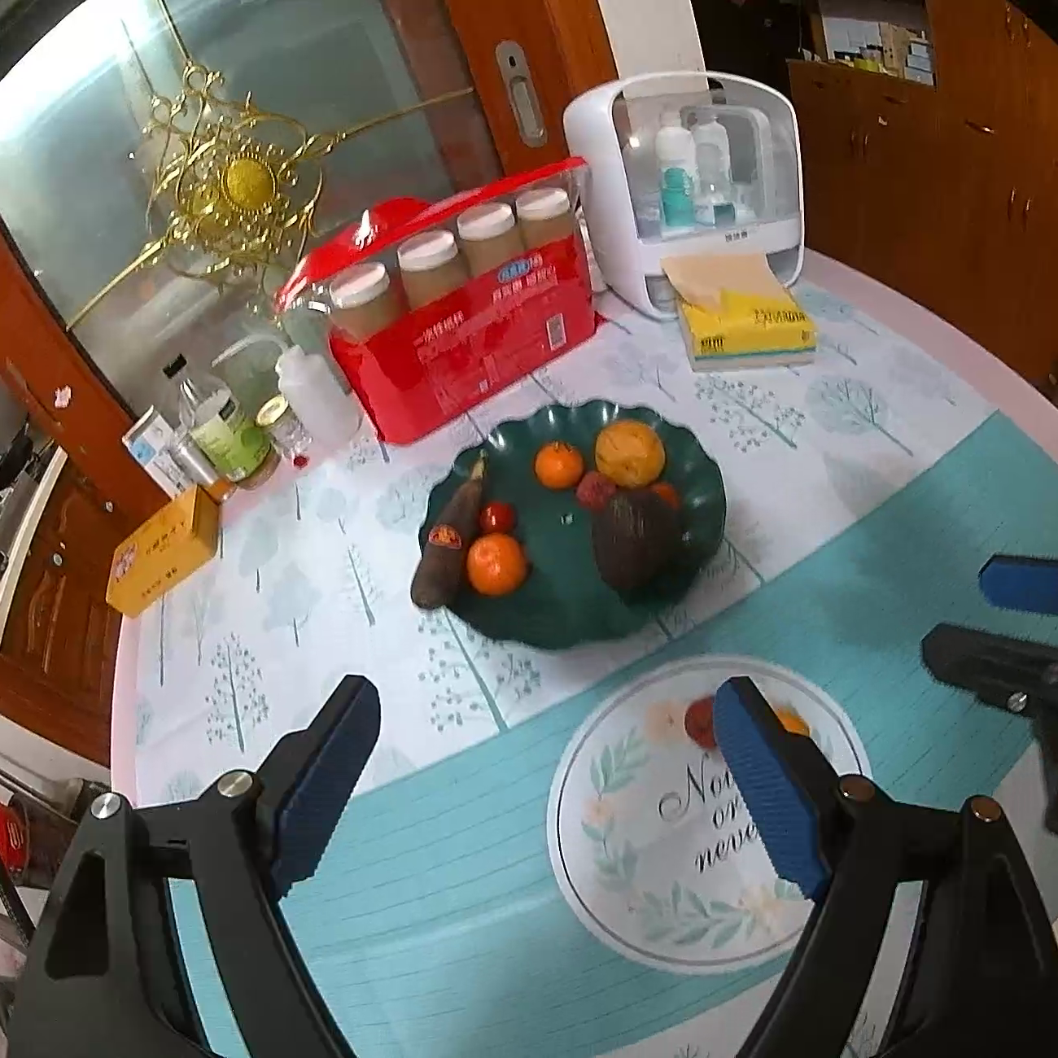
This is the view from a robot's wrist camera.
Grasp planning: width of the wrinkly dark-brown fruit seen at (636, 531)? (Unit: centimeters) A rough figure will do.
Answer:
The wrinkly dark-brown fruit seen at (636, 531): about 6 cm.
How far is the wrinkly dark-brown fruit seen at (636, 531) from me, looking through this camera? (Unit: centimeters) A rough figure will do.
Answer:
Around 32 cm.
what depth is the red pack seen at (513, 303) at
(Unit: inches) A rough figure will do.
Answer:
Its depth is about 18 in.
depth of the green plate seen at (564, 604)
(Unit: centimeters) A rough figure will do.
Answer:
Somewhere near 36 cm.
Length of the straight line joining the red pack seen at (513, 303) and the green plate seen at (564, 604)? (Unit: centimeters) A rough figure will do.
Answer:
Approximately 30 cm.
